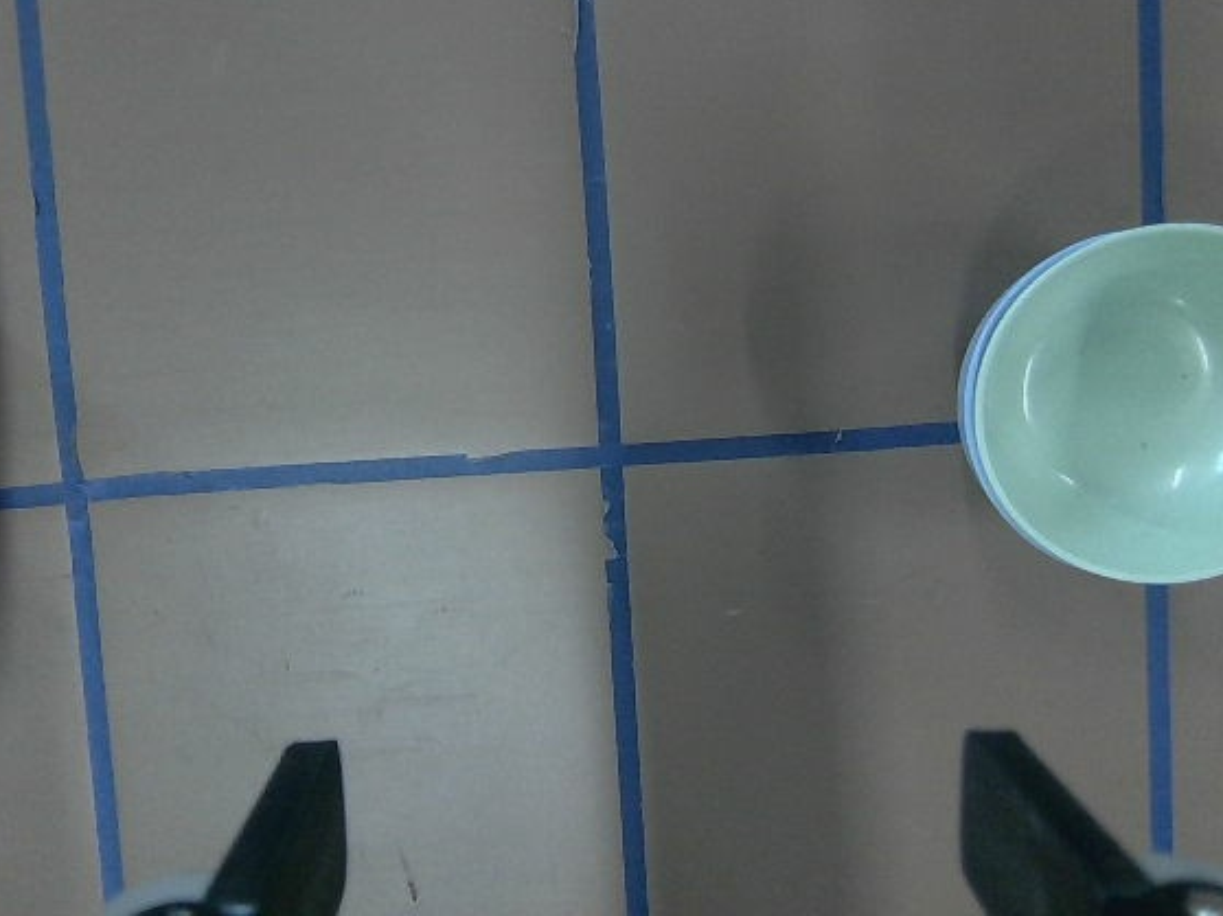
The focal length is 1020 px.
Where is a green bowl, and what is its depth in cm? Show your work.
Location: (1114, 367)
Endpoints: (1111, 235), (1111, 575)
Apparent size = 575 − 235 = 340 px
True size ≈ 13.2 cm
Distance = focal length × true size ÷ apparent size = 1020 × 13.2 ÷ 340 = 39.6 cm
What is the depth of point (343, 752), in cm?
46.5
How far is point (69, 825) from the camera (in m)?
0.47
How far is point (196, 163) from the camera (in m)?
0.45
